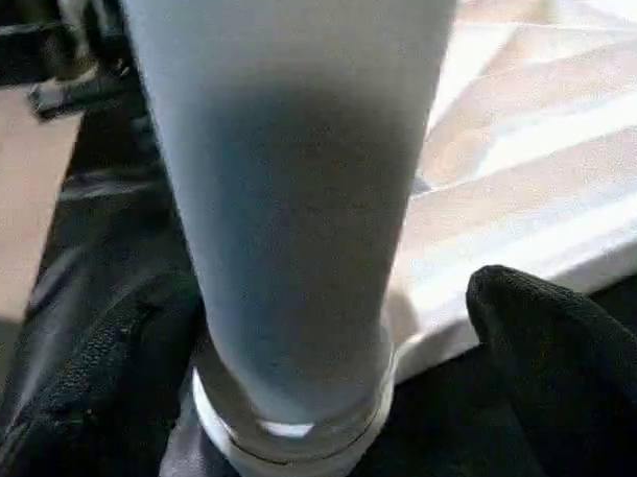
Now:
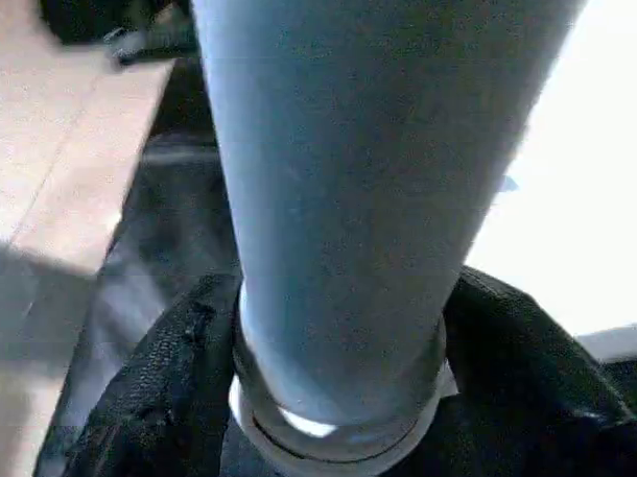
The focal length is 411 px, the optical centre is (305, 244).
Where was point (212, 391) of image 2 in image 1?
on the gripper
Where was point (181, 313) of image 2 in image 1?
on the gripper
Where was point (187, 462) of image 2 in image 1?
on the gripper
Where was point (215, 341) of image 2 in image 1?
on the gripper
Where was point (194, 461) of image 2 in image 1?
on the gripper
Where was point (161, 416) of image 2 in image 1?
on the gripper
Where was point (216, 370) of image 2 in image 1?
on the gripper
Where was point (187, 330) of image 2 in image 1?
on the gripper
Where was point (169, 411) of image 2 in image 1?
on the gripper
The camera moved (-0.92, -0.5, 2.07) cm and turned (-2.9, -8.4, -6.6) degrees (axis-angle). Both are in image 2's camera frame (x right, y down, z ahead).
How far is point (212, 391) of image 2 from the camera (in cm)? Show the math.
Same point in image 1: it moves with the camera, so can't triangulate
Depth by eye ≈ 7.6 cm
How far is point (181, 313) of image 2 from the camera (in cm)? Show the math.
Same point in image 1: it moves with the camera, so can't triangulate
Depth by eye ≈ 8.1 cm
